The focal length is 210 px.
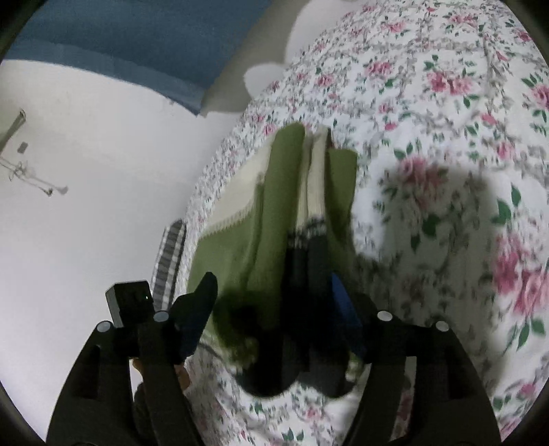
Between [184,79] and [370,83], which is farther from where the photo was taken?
[184,79]

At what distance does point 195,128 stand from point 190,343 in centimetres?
90.2

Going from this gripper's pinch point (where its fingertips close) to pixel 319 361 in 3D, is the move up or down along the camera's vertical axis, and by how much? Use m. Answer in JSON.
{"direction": "down", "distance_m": 0.043}

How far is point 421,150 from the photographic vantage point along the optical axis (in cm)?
12.1

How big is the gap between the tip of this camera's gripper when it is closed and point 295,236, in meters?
0.032

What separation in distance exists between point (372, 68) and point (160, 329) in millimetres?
307

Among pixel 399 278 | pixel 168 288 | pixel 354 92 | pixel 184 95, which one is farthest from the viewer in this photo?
pixel 168 288

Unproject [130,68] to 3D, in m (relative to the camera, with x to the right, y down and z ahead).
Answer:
(-0.432, -0.461, 0.393)

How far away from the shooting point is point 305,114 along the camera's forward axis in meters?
0.291

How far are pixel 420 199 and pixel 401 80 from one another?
13.4 centimetres

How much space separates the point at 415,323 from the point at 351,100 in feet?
0.769

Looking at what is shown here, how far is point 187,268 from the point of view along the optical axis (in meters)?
0.573

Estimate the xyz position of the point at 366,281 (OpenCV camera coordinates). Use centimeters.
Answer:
(6.4, 4.1, 13.3)

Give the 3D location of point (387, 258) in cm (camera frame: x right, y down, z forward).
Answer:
(7.5, 2.4, 12.5)

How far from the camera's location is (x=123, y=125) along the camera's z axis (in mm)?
760

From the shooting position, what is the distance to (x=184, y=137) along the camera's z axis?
0.844m

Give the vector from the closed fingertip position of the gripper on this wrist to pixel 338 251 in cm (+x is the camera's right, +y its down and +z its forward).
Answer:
(4.1, -1.7, 0.4)

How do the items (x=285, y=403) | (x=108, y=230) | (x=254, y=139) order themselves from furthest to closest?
(x=108, y=230) → (x=254, y=139) → (x=285, y=403)

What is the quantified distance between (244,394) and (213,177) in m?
0.605

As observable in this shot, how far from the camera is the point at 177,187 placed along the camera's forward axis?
116.3 centimetres

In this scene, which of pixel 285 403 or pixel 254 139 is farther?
pixel 254 139

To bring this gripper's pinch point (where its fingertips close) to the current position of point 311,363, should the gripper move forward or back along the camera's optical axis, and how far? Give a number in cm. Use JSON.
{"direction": "back", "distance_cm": 2.6}

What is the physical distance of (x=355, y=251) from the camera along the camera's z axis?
150 mm

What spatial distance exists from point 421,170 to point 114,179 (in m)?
1.347

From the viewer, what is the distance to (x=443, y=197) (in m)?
0.101

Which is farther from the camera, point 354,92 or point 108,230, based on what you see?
point 108,230

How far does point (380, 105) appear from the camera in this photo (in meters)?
0.168
